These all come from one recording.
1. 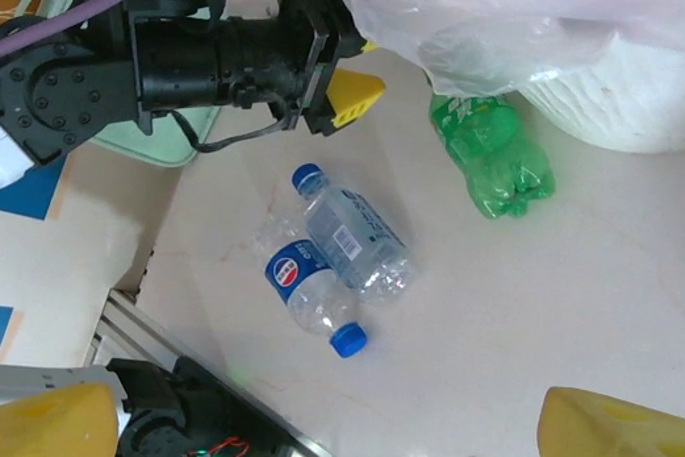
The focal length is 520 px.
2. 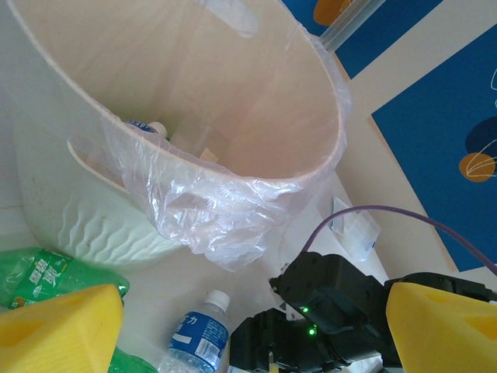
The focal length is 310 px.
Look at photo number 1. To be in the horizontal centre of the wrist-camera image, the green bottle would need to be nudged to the left.
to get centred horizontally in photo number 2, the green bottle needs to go right.
